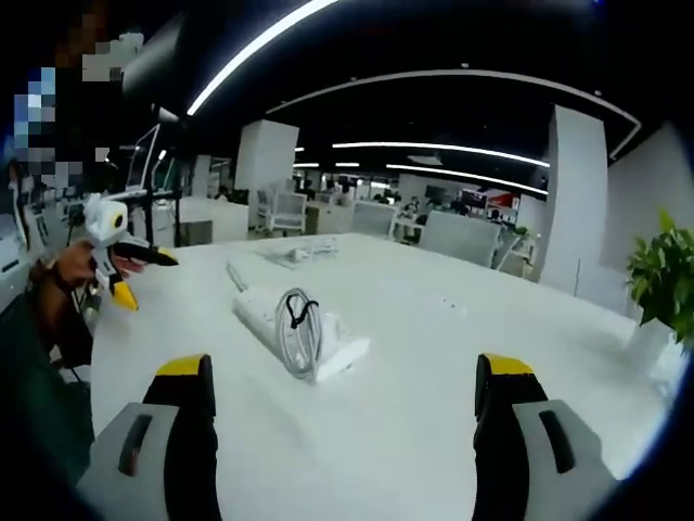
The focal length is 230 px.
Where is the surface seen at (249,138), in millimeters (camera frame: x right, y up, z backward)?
(-2010, 2530, -4069)

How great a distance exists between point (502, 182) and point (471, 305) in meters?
4.763

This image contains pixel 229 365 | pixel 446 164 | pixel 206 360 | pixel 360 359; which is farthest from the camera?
pixel 446 164

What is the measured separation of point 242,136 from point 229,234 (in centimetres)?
348.8

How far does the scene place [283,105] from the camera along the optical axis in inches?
135.50

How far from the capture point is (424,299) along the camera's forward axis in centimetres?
47.9

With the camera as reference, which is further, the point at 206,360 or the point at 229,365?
the point at 229,365

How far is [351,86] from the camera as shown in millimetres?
2729

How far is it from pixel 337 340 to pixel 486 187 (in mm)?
5164

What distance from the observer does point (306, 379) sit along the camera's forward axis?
0.225m

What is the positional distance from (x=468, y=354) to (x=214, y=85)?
393.8 cm

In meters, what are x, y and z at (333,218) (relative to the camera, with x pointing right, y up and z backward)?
(-0.159, 0.529, -3.022)

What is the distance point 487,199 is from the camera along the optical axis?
403.4cm

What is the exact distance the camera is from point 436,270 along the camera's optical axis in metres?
0.709

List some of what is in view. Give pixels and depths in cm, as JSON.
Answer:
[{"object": "strip", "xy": [259, 312], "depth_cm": 30.1}]

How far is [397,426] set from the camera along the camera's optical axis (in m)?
0.171

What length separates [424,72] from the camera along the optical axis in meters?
1.925

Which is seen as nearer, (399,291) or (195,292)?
(195,292)
